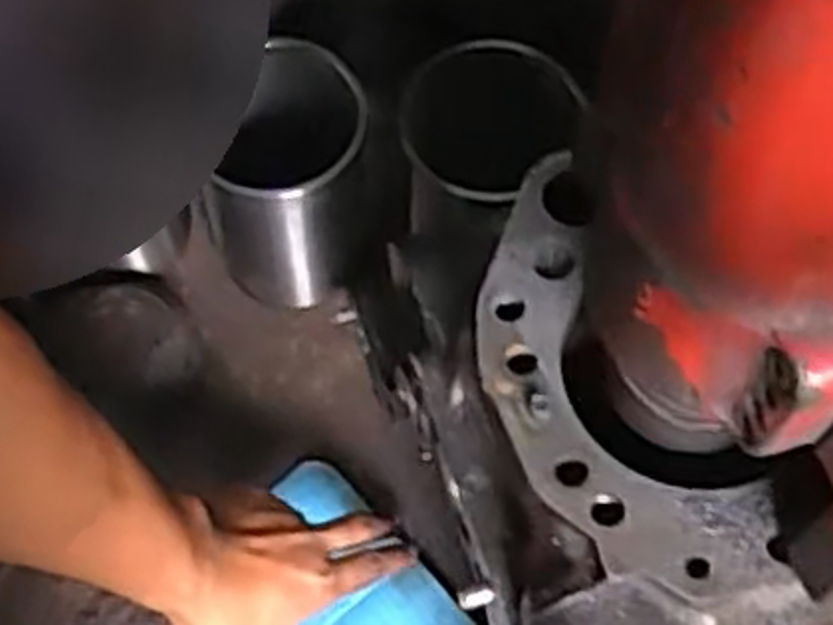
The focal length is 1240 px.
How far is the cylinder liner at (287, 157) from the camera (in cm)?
77.3
